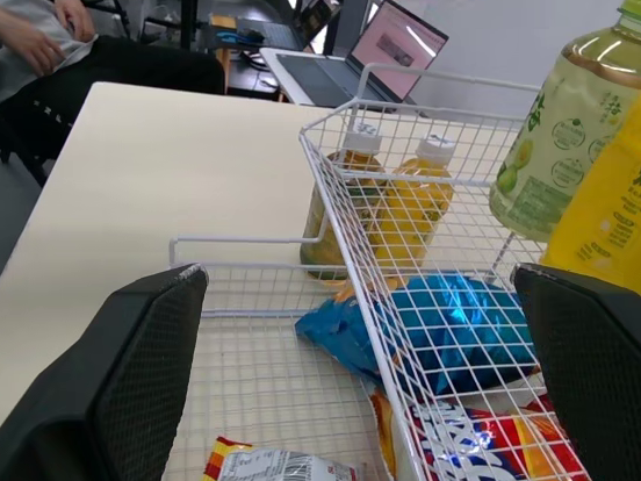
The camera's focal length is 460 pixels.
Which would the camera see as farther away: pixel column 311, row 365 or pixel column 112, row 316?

pixel column 311, row 365

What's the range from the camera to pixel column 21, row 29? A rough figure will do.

~99 centimetres

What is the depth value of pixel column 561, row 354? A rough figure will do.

~8 centimetres

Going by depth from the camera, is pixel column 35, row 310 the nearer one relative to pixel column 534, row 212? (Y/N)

N

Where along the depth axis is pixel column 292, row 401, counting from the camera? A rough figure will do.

~33 centimetres

